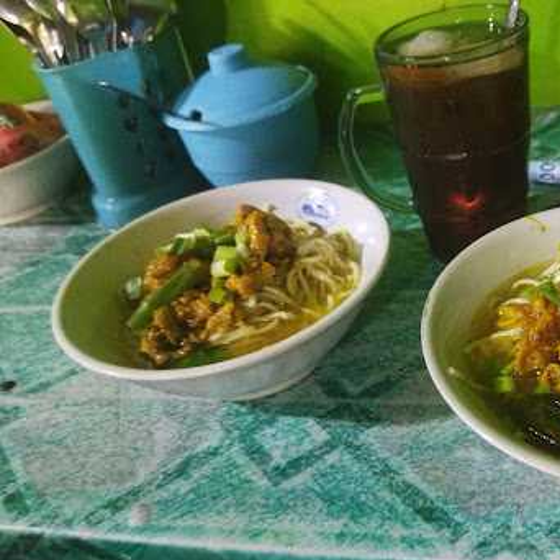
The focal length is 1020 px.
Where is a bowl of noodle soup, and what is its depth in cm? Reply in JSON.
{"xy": [223, 289], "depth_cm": 56.9}
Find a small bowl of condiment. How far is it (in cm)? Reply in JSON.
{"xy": [248, 120], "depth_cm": 62.6}
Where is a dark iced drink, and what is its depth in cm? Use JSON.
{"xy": [462, 125], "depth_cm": 53.1}
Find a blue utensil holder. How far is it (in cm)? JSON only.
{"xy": [126, 126], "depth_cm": 66.2}
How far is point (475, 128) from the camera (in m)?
0.533
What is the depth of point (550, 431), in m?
0.456
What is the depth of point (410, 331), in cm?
55.4
